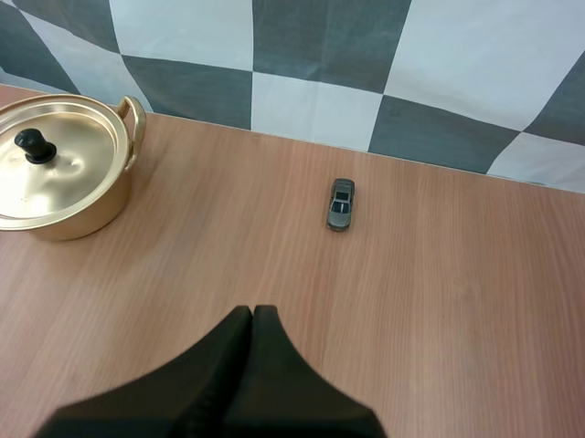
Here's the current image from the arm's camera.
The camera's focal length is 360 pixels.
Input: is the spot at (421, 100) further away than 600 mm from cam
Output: no
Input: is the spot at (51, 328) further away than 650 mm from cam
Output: no
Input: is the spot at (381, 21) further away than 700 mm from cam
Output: no
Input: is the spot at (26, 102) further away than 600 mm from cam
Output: no
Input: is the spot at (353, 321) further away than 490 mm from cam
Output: no
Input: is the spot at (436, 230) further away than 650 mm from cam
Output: no
